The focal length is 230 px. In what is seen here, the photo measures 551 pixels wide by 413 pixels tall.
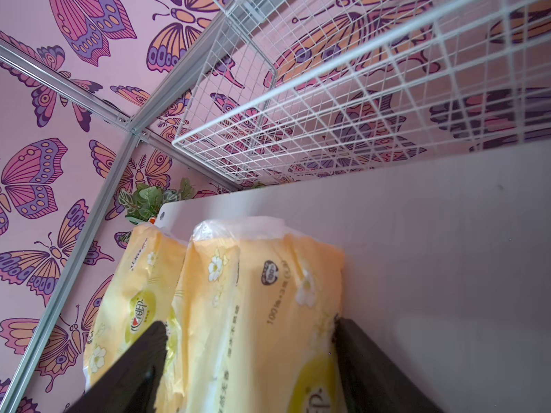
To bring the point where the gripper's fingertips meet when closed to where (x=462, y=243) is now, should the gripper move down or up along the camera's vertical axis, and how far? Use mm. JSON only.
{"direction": "up", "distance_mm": 36}

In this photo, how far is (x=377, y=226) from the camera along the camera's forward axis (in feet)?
0.38

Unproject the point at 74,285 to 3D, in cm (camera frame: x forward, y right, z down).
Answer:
(55.1, -52.0, 19.0)

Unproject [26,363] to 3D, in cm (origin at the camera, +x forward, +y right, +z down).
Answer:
(47.7, -57.1, 33.5)

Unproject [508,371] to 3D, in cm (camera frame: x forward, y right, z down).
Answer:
(7.7, 6.8, 4.5)

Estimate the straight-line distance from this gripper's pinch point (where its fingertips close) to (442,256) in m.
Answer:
0.08

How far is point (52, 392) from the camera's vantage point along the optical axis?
1.713 ft

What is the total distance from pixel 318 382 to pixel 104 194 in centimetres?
68.4

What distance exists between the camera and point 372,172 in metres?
0.13

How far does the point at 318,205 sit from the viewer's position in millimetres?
143

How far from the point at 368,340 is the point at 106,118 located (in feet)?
2.44

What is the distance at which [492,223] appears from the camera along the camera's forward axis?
91 mm

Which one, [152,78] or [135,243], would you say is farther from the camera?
[152,78]

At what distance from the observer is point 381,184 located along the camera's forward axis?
0.12 m

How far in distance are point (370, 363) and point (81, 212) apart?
0.72 meters

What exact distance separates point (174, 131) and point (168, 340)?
24.93 inches

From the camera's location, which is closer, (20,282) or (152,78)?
(152,78)

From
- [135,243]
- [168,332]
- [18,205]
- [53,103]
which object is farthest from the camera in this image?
[53,103]

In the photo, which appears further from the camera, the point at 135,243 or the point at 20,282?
the point at 20,282

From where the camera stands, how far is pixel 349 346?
89 mm

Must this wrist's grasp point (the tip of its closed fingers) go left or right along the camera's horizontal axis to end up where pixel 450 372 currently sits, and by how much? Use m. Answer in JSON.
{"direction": "right", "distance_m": 0.067}

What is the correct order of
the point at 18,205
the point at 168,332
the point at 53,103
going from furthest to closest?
1. the point at 53,103
2. the point at 18,205
3. the point at 168,332

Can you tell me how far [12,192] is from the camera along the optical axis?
1.533ft

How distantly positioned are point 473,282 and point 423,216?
27 millimetres

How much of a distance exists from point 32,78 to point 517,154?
811 millimetres

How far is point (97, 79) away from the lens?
48.1 centimetres

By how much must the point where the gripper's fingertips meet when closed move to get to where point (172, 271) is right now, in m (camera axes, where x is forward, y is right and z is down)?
(0.092, -0.078, 0.001)
